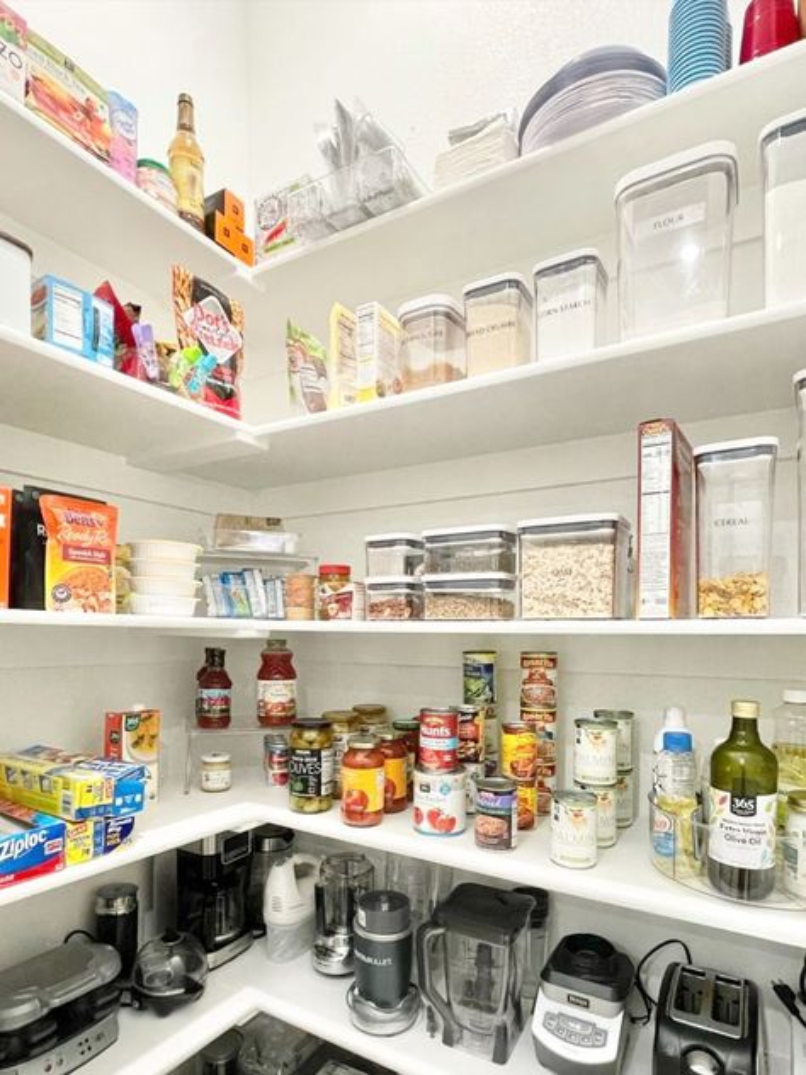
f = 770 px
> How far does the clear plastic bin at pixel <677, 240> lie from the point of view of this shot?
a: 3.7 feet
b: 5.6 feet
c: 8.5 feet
a
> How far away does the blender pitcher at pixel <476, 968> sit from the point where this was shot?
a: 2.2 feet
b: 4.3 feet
b
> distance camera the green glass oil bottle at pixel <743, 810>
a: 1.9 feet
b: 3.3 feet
b
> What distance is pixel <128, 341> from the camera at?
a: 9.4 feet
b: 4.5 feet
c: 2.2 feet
b
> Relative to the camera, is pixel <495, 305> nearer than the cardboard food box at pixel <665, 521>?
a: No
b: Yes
a
